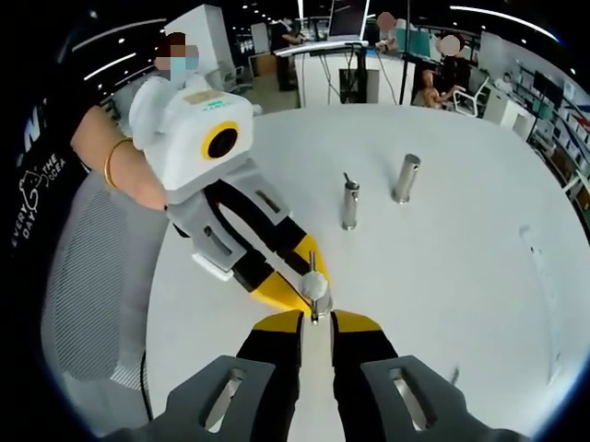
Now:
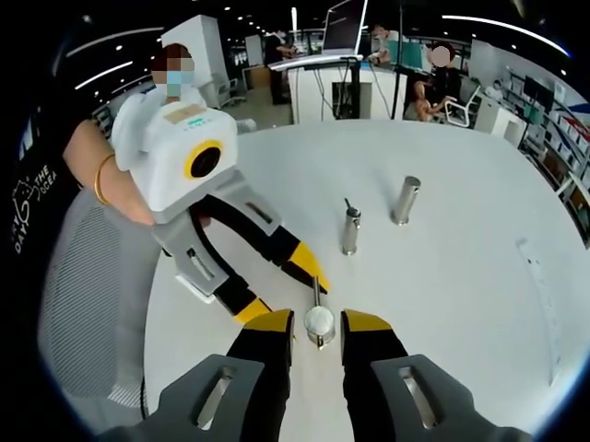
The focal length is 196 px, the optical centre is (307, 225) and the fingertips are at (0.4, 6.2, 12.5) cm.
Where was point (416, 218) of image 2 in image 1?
[416, 198]
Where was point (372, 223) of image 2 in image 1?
[373, 200]
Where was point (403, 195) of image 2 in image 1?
[404, 174]
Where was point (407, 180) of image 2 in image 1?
[407, 158]
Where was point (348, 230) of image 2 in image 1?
[347, 205]
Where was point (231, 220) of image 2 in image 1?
[241, 207]
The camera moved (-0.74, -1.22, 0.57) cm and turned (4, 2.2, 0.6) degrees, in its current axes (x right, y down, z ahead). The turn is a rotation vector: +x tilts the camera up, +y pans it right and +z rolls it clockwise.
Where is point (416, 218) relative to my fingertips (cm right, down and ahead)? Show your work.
In image 1: (416, 198)
Lens distortion: too large to triangulate
Depth ≈ 24.1 cm
Right of the camera ≈ 15.0 cm
Down from the camera ≈ -0.9 cm
From the fingertips = (right, down, depth) − fingertips = (15.0, -0.9, 24.1) − (0.4, 6.2, 12.5) = (14.6, -7.1, 11.6) cm
Between the fingers? no
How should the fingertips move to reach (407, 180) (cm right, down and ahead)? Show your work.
In image 1: (407, 158)
Lens distortion: too large to triangulate
Depth ≈ 19.5 cm
Right of the camera ≈ 11.1 cm
Down from the camera ≈ -5.0 cm
From the fingertips = (right, down, depth) − fingertips = (11.1, -5.0, 19.5) − (0.4, 6.2, 12.5) = (10.7, -11.2, 7.0) cm
Between the fingers? no
